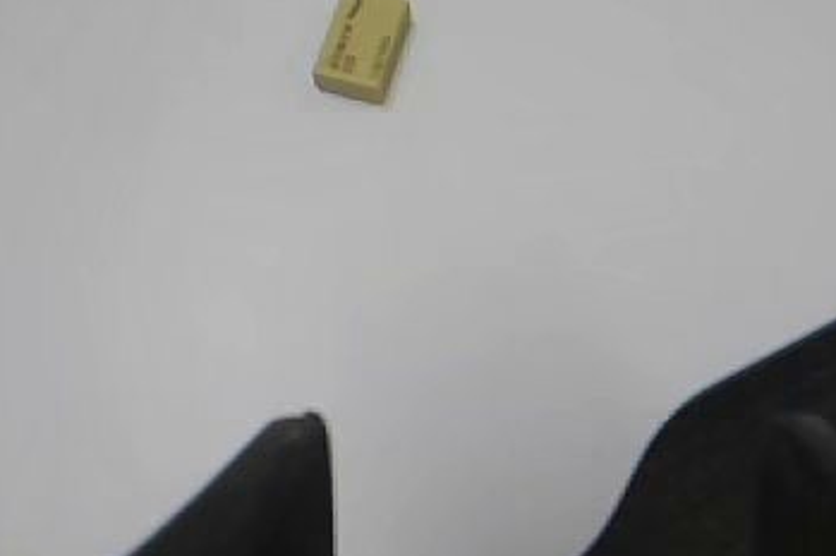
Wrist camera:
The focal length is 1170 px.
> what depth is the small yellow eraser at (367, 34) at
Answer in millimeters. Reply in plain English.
In camera coordinates, the small yellow eraser at (367, 34) has a depth of 353mm.
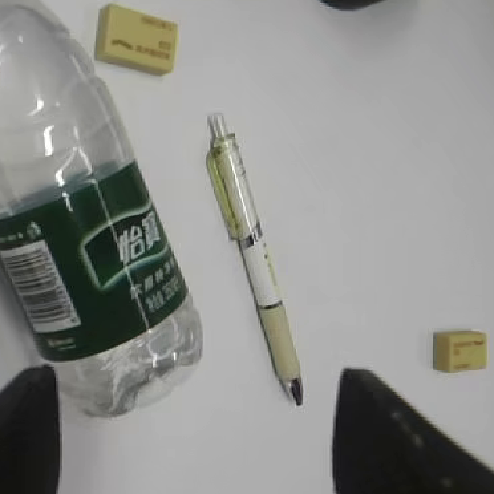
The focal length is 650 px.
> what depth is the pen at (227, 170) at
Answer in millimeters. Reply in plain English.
In camera coordinates, the pen at (227, 170) has a depth of 291mm.
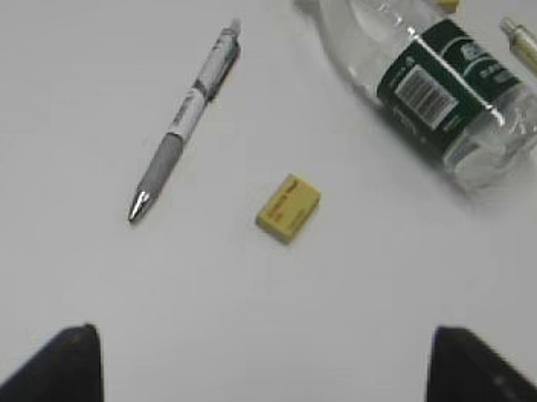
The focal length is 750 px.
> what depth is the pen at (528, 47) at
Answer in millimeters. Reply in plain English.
In camera coordinates, the pen at (528, 47) has a depth of 467mm.
